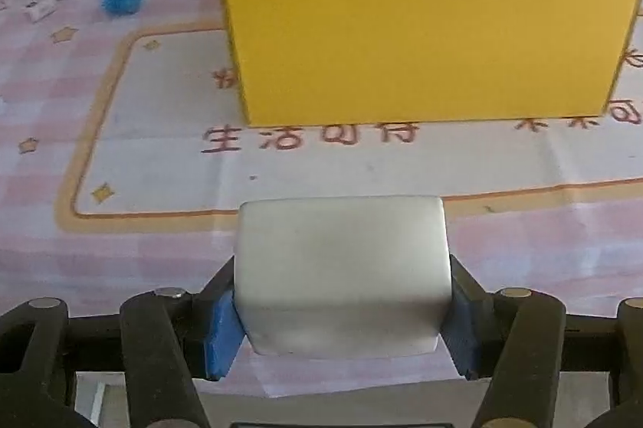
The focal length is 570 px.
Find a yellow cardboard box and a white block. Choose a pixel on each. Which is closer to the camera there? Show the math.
Yellow cardboard box: at (352, 21), depth ≈ 31.0 cm
White block: at (330, 276), depth ≈ 11.4 cm
Depths: 11.4 < 31.0
Closer to the camera: white block
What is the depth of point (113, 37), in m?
0.456
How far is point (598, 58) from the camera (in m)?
0.330
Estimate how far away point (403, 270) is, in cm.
11.4
